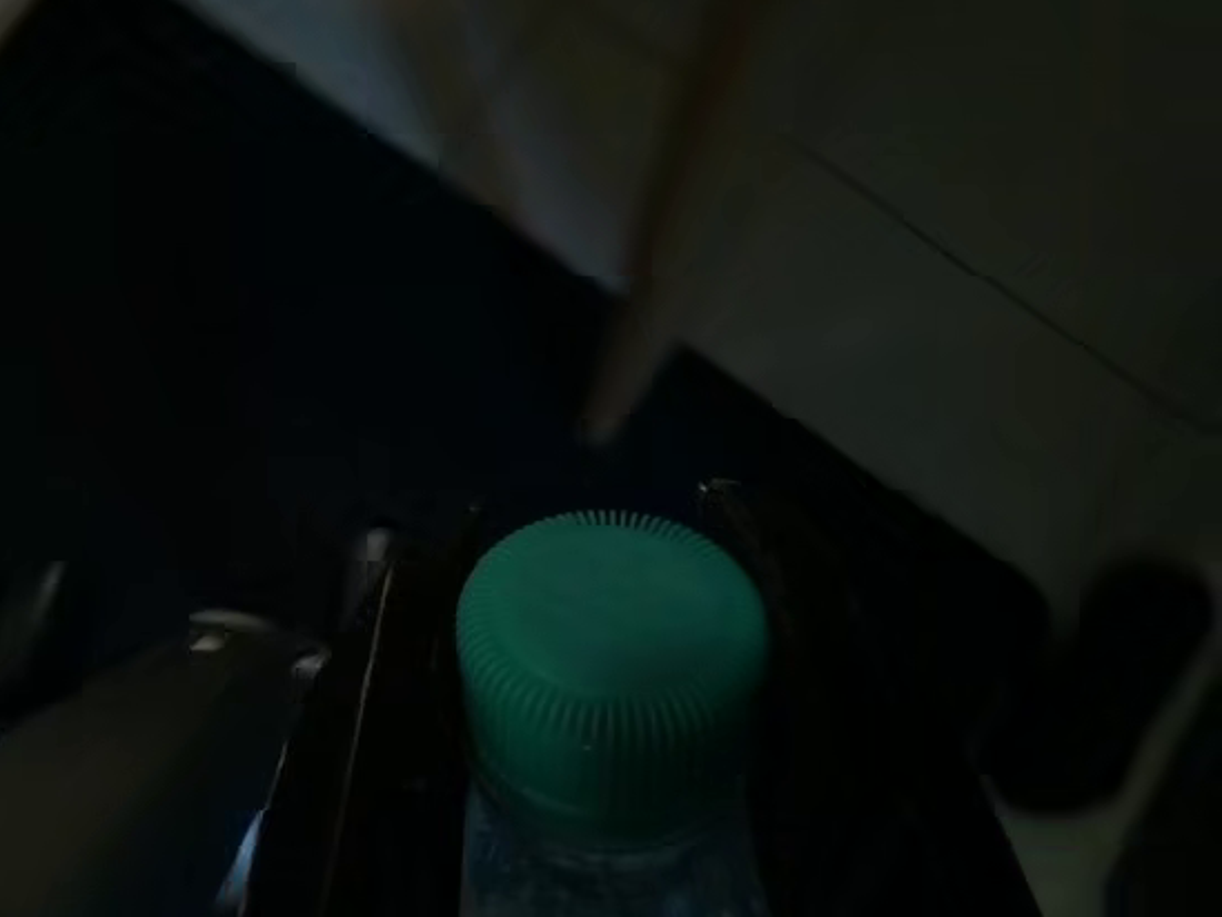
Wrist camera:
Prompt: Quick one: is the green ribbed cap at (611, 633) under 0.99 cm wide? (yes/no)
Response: no

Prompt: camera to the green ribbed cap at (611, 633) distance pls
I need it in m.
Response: about 0.072 m

